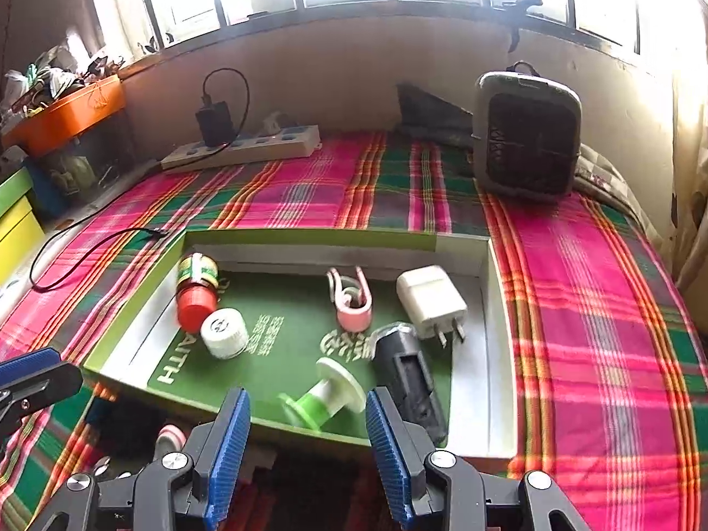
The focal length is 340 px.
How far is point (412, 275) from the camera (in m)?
0.203
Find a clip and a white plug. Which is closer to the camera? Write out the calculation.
Clip: at (350, 294), depth ≈ 21.1 cm
White plug: at (435, 307), depth ≈ 18.5 cm
Comparison: 18.5 < 21.1
Closer: white plug
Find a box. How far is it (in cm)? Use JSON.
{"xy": [142, 349], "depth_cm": 22.7}
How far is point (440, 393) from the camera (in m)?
0.170
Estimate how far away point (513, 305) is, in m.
0.199
